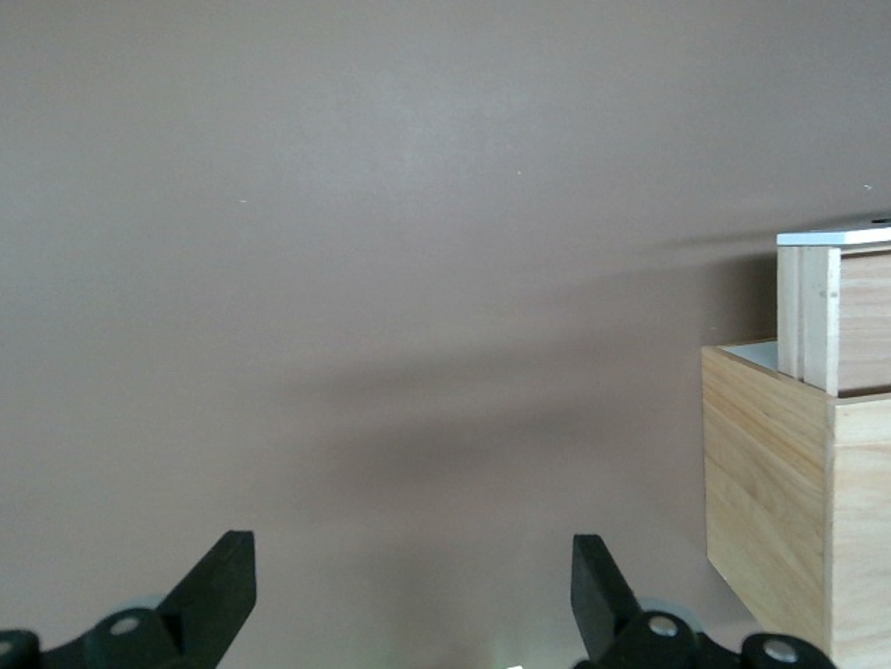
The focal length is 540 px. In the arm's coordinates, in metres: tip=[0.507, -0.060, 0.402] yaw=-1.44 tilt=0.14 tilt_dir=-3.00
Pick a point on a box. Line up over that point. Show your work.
Box: at (797, 453)
Going straight down, the gripper lands at: (439, 312)
Gap right in the picture ≈ 0.285 m
Gap up in the picture ≈ -0.089 m
Picture right, in the arm's axes = (cos(yaw), sin(yaw)) = (cos(-1.44), sin(-1.44)) = (0.130, -0.991)
Picture up, in the arm's axes = (-sin(yaw), cos(yaw)) = (0.991, 0.130)
Move = gap right × picture right + gap up × picture up = 0.285 × (0.130, -0.991) + (-0.089) × (0.991, 0.130) = (-0.051, -0.294) m
New position = tip + move = (0.507, -0.060) + (-0.051, -0.294) = (0.456, -0.354) m
Distance to move = √((-0.051)² + (-0.294)²) = 0.298 m
Lined up to begin with (within 0.02 m)? 0.298 ≥ 0.02, so no
